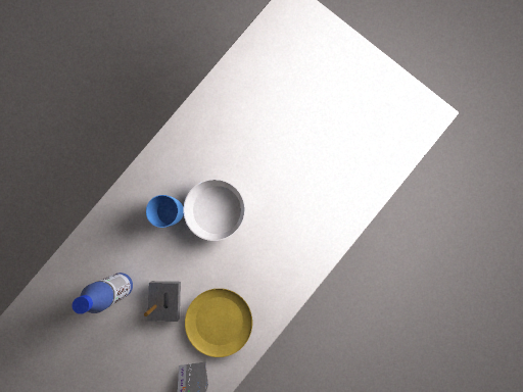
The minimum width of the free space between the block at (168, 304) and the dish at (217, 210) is 11.5 centimeters.
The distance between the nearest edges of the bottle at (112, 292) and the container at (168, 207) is 13.7 centimeters.
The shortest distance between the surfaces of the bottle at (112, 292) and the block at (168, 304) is 4.2 centimeters.
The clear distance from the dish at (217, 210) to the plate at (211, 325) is 11.0 centimeters.
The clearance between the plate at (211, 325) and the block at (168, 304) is 1.5 centimeters.
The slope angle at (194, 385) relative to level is 39°.
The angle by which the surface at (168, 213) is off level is 0°.
